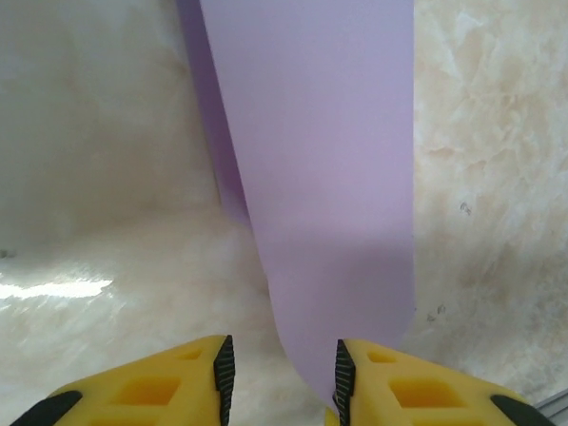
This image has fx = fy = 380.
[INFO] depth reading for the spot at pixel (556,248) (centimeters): 34
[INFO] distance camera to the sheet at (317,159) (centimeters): 16
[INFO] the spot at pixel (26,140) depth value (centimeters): 10
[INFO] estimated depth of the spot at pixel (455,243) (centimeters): 24
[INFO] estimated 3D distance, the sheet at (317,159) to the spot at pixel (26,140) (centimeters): 10
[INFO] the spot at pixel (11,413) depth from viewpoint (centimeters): 12
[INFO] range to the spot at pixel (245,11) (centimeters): 12
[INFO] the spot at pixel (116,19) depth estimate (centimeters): 10
